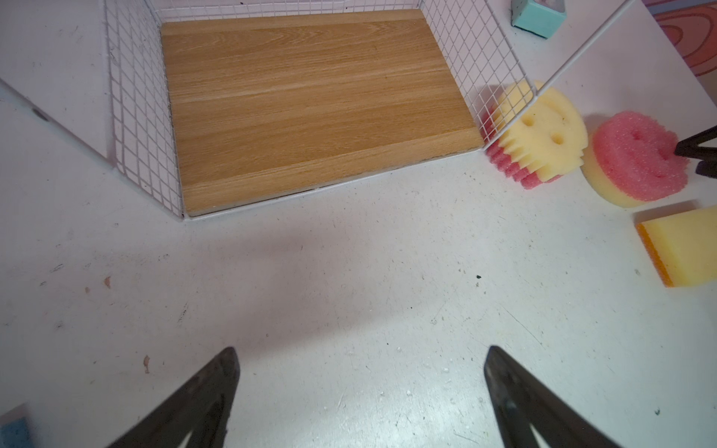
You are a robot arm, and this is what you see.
Estimate the real-world distance between the bottom board at x=310, y=108 and the spot at pixel x=592, y=171. I need it in inches.
=> approximately 13.0 inches
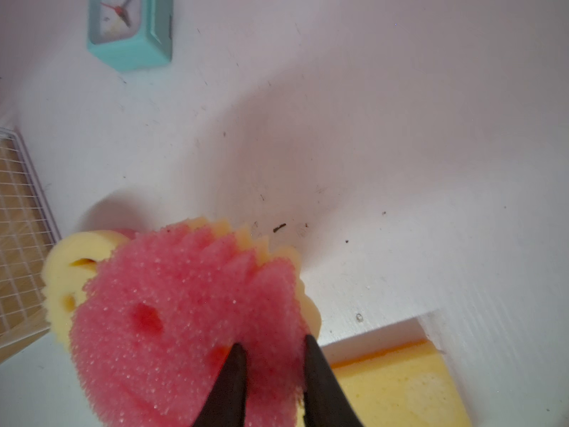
Estimate the real-world distance between the pink round sponge at x=180, y=317 and the spot at pixel x=320, y=46. I need it in inches.
=> approximately 7.4 inches
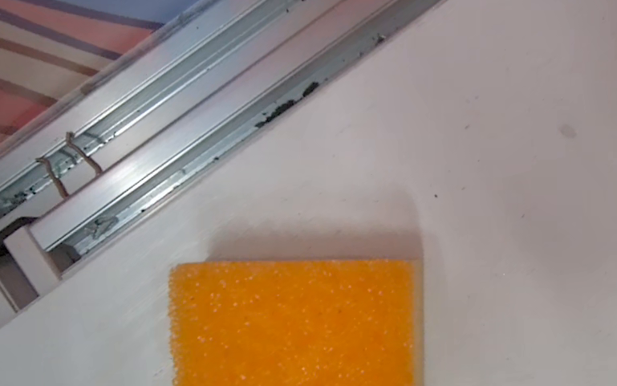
Estimate the real-world distance between the spot at pixel x=214, y=343 and the spot at pixel x=420, y=104. I need it in inches.
=> approximately 3.5 inches
